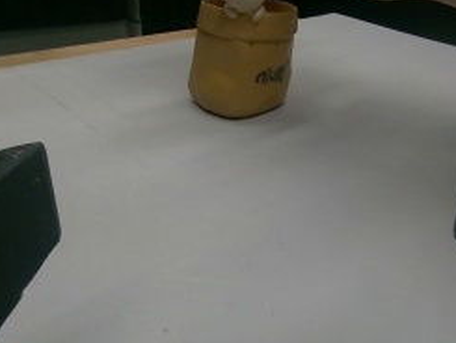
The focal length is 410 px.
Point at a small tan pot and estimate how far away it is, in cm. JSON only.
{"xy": [241, 69], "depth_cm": 29.6}
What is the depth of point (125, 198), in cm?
22.3
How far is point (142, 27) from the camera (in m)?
1.80
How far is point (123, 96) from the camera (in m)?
0.34
